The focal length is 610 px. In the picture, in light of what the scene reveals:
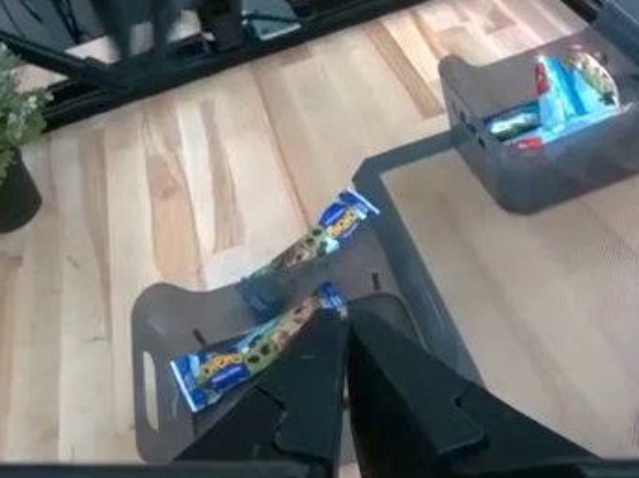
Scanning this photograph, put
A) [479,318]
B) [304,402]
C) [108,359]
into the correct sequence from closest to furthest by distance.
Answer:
1. [304,402]
2. [479,318]
3. [108,359]

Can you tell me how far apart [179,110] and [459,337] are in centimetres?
42.6

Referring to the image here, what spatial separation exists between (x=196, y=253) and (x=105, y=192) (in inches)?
6.05

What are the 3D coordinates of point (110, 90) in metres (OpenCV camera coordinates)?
(-0.250, -0.179, 0.715)

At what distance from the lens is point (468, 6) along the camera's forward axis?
0.707m

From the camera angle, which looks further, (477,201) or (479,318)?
(477,201)

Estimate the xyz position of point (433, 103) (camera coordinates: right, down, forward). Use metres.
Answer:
(0.113, -0.136, 0.609)

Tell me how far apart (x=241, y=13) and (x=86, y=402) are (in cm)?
47.7

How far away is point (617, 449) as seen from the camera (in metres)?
0.372

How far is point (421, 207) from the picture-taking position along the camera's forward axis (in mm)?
525

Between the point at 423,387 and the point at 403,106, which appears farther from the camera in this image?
the point at 403,106

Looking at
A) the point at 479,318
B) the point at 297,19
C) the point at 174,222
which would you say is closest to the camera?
the point at 479,318

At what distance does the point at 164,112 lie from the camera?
69.7cm

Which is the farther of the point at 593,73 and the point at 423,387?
the point at 593,73

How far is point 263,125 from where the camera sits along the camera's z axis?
0.644 meters

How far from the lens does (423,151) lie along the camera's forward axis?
569 millimetres

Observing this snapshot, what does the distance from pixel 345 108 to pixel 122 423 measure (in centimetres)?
37.4

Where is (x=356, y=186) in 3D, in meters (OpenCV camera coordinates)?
(0.033, -0.048, 0.555)

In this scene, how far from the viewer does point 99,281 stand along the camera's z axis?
0.544m

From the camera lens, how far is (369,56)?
2.245ft

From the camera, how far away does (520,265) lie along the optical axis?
468mm

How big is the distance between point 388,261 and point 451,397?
1.388 feet

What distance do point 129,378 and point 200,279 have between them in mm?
101
